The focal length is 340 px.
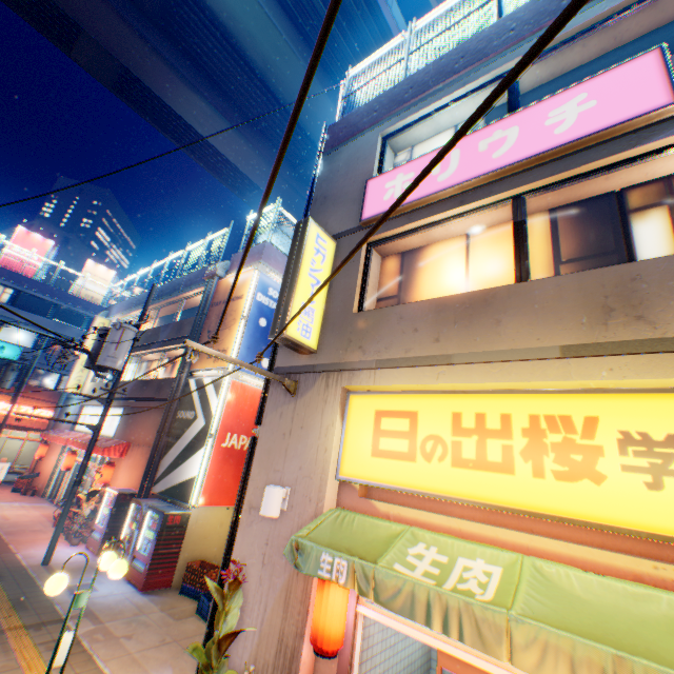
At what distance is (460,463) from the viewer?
422 cm

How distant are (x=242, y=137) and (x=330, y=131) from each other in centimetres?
1757

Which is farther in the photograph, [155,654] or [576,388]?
[155,654]

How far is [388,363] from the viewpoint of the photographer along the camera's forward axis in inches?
208

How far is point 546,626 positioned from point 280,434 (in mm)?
4406

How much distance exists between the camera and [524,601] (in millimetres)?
2906

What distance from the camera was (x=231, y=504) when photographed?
1196 cm

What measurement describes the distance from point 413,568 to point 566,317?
3.33 metres

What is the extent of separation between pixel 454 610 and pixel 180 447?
38.3 feet

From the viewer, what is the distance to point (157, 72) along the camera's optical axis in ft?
66.0

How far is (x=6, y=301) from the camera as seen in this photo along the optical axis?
1156 inches

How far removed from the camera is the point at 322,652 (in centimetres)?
420

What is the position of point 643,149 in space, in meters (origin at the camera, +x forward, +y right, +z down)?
(4.24, 3.86, -2.37)

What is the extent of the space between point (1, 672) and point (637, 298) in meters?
11.1

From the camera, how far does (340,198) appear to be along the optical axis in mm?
7773

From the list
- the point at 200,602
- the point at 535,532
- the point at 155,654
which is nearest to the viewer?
the point at 535,532

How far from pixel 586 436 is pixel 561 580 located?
141 cm

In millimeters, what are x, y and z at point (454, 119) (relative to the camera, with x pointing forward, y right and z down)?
(7238, 2522, -4671)

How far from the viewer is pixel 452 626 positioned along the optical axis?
9.75 ft

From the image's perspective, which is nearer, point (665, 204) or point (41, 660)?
point (665, 204)

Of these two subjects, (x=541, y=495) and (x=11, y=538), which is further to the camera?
(x=11, y=538)

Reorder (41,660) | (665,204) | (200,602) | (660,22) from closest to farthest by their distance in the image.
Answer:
(665,204), (660,22), (41,660), (200,602)

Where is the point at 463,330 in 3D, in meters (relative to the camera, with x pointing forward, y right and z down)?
(4.73, 1.78, -0.10)
